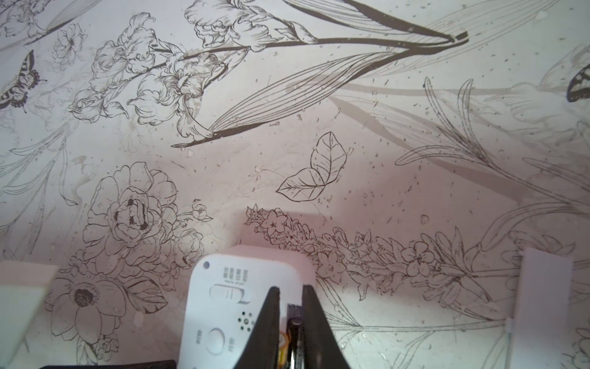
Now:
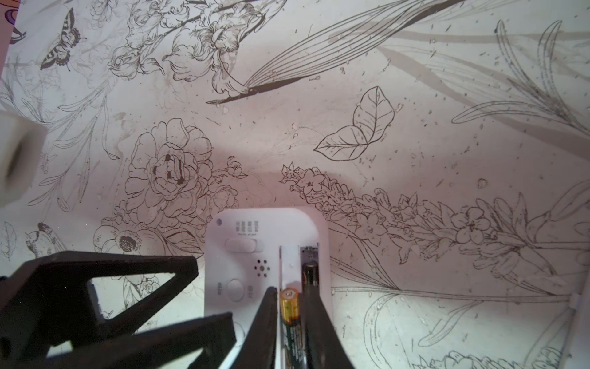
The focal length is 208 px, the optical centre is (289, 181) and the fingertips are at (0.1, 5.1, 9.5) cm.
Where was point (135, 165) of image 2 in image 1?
[95, 211]
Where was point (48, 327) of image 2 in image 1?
out of view
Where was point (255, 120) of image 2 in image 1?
[219, 163]
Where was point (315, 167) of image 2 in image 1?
[278, 208]
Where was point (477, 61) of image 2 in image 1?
[411, 111]
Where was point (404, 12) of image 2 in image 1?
[349, 67]
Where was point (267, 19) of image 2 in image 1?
[229, 68]
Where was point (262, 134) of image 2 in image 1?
[226, 177]
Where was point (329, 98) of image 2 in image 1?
[288, 142]
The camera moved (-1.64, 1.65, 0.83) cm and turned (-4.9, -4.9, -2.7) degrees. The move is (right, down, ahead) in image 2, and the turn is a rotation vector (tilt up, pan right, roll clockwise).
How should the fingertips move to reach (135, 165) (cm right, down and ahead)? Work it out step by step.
In image 1: (95, 211)
Lens distortion: small, but non-square pixels can throw off triangulation
Estimated depth: about 22.2 cm
Right of the camera: about -16.5 cm
Down from the camera: about -1.5 cm
From the fingertips = (right, down, depth) - fingertips = (-16.5, -1.5, 22.2) - (0.1, 5.1, 9.5) = (-16.6, -6.6, 12.7) cm
Would closing now pinch that exact spot? no
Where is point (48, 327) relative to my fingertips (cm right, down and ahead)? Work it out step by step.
In image 1: out of view, so can't triangulate
Estimated depth: about 10.8 cm
Right of the camera: about -12.6 cm
Down from the camera: about 7.1 cm
From the fingertips = (right, down, depth) - fingertips = (-12.6, 7.1, 10.8) - (0.1, 5.1, 9.5) = (-12.7, 2.0, 1.3) cm
Would closing now pinch that exact spot? no
